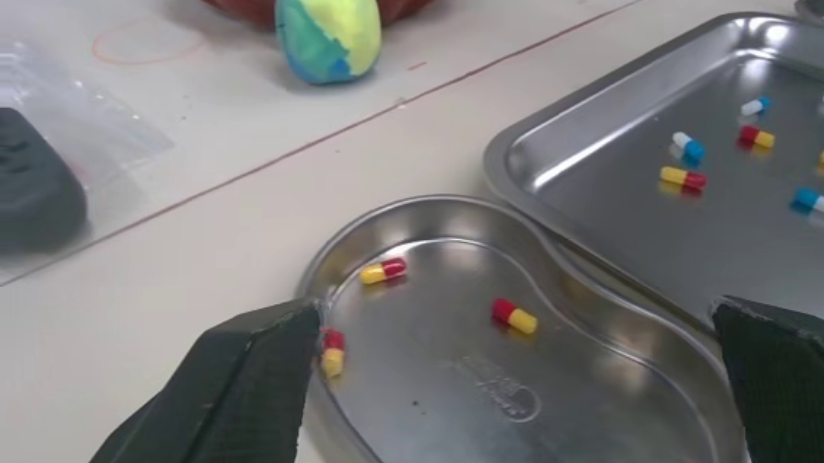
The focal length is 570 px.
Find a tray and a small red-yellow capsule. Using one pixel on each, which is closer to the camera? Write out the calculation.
Tray: pixel (571, 415), depth ≈ 20.4 cm
Small red-yellow capsule: pixel (505, 310), depth ≈ 23.3 cm
Comparison: 20.4 < 23.3
Answer: tray
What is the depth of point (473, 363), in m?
0.22
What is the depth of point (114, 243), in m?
0.27
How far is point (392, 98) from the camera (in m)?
0.36
